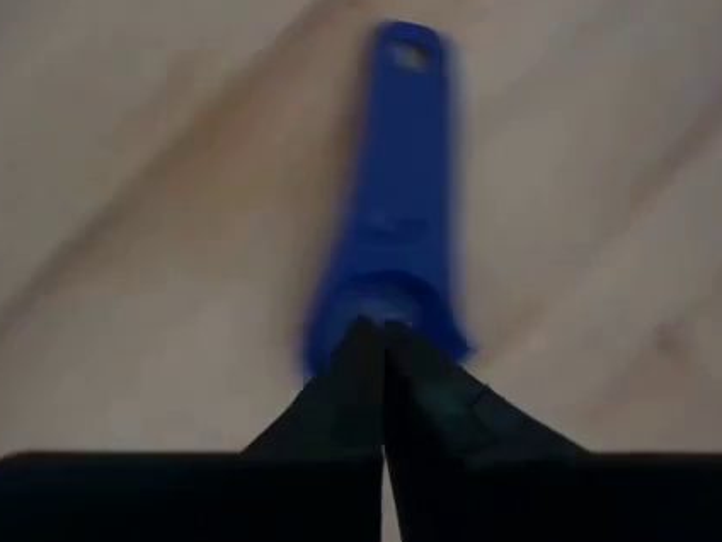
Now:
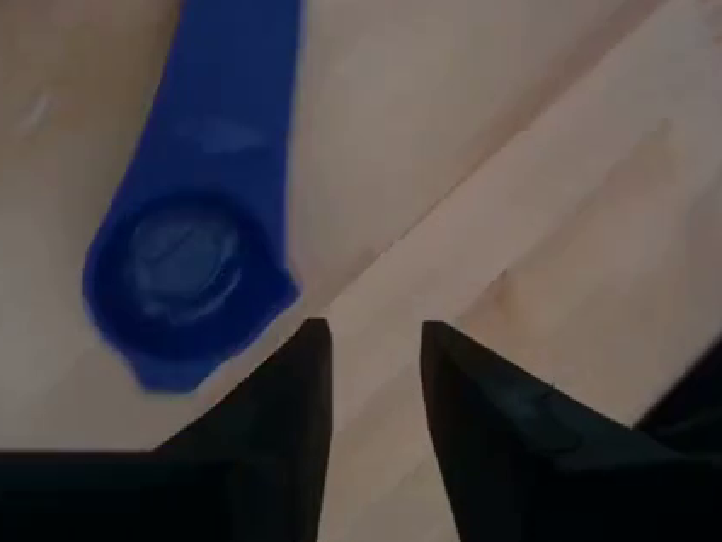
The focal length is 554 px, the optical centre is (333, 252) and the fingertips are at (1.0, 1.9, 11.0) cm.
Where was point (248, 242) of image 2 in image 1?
[425, 306]
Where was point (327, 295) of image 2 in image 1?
[503, 349]
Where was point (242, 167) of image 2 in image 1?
[414, 248]
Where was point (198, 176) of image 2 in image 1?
[385, 255]
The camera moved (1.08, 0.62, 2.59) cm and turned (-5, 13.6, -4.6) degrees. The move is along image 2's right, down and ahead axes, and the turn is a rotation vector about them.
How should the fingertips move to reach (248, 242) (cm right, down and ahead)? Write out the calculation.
In image 1: (425, 306)
Lens distortion: small
Without the rotation = (425, 306) rotated by (5, -13.6, 4.6) degrees = (290, 259)
Parallax in x = 290 − 248 = 42 px
Pixels from centre = 290 − 333 = -43 px
Depth = (focal length × move right − pixels from centre × move ahead) ÷ parallax = (554 × 1.08 − (-43) × 2.59) ÷ 42 = (598.32 − (-111.37)) ÷ 42 = 709.69 ÷ 42 = 16.9 cm
Right of the camera = (x − centre x) × depth ÷ focal length = (248 − 333) × 16.9 ÷ 554 = -2.6 cm
Down from the camera = (y − centre y) × depth ÷ focal length = (242 − 252) × 16.9 ÷ 554 = -0.3 cm
From the fingertips = (right, down, depth) − fingertips = (-2.6, -0.3, 16.9) − (1.0, 1.9, 11.0) = (-3.6, -2.2, 5.9) cm
Would the fingertips close on that exact spot? no
